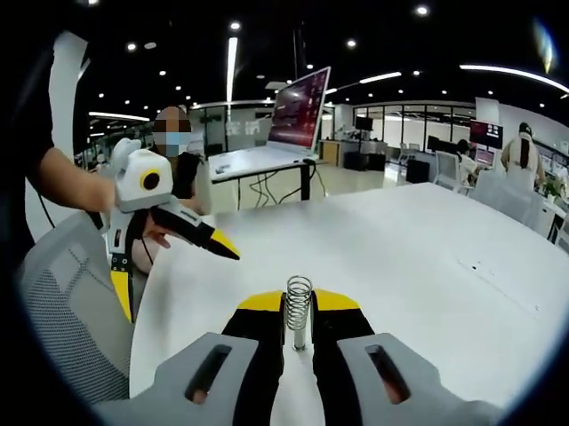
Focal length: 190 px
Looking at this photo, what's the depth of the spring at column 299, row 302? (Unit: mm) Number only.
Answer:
114
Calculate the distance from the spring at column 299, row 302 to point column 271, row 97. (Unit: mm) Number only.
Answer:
6236
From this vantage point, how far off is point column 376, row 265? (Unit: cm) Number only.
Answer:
30.2
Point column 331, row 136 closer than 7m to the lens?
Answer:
yes
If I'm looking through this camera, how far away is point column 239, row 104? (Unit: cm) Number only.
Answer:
502.0
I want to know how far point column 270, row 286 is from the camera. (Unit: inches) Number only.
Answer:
10.6
